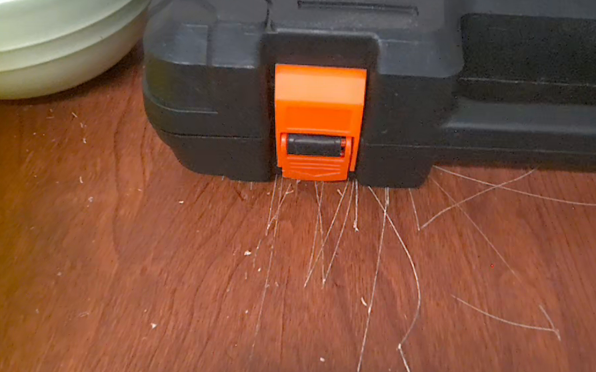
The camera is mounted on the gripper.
Query: Distance of point x=295, y=190 from the lens?
Result: Around 22.5 centimeters.
Query: Depth ordering question: point x=192, y=103 in front of point x=137, y=24 relative to the camera? Yes or no?
Result: Yes.
Query: Please report the distance between the lens and point x=52, y=257.
Result: Around 20.2 centimeters.
Query: Where along the depth axis is point x=364, y=35, counting from the camera?
Result: Around 16.9 centimeters.
Query: please estimate depth for point x=131, y=192
Result: Around 22.4 centimeters.
